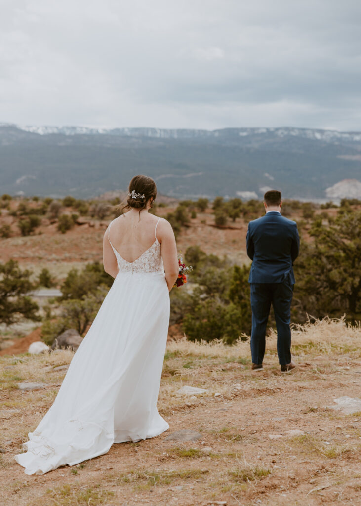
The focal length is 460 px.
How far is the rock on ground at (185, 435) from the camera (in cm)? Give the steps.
Edges: (164, 439), (201, 434)
Physical span ≈ 33.9 cm
Span in pixels = √((201 − 164)² + (439 − 434)²) = 37 px
Depth = focal length × physical span / span in pixels = 460 × 33.9 / 37 = 421.5 cm
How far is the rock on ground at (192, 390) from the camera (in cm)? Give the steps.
Edges: (178, 389), (205, 392)
Physical span ≈ 34.3 cm
Span in pixels = √((205 − 178)² + (392 − 389)²) = 27 px
Depth = focal length × physical span / span in pixels = 460 × 34.3 / 27 = 584.4 cm
